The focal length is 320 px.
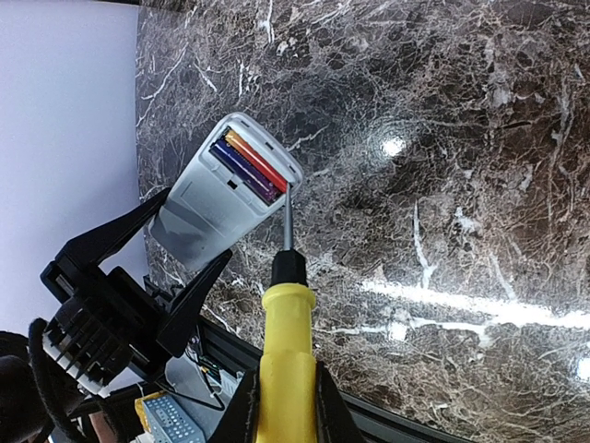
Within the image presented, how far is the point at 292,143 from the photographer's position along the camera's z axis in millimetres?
279

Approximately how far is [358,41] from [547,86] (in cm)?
14.1

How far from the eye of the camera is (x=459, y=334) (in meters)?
0.184

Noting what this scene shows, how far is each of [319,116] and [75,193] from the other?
599 mm

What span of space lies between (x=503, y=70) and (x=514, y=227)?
93 millimetres

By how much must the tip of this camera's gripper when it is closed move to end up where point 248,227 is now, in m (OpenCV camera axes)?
(-0.022, -0.049, 0.082)

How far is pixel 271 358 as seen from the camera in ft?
0.280

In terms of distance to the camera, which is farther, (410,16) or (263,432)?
(410,16)

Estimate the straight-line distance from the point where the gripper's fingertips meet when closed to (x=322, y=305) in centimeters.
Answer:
18.9

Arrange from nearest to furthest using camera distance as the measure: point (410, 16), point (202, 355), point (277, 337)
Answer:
point (277, 337) < point (410, 16) < point (202, 355)

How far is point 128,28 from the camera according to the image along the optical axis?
630mm

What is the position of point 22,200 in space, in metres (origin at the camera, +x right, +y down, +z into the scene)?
(-0.563, -0.046, 0.510)

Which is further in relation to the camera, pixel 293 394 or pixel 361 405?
pixel 361 405

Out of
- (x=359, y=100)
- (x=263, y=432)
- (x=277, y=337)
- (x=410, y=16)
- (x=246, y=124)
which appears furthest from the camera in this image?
(x=359, y=100)

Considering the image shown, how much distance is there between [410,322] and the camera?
0.213 meters

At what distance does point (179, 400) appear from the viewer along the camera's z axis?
0.686 metres

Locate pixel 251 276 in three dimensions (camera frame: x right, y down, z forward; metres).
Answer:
(-0.040, 0.062, 0.356)

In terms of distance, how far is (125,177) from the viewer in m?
0.662

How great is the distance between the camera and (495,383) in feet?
0.537

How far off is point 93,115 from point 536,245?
0.787 metres

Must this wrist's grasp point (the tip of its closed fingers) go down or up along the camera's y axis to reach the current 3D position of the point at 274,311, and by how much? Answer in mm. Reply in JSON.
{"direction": "up", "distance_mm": 23}

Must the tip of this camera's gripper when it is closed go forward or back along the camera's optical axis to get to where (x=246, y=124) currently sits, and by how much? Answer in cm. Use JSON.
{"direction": "forward", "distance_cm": 5.9}

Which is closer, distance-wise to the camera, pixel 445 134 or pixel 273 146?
pixel 273 146

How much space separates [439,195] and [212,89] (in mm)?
304

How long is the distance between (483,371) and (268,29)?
352 millimetres

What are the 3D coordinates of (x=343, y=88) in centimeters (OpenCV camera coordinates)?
(4.4, -10.5, 22.9)

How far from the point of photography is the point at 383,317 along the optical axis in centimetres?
23.0
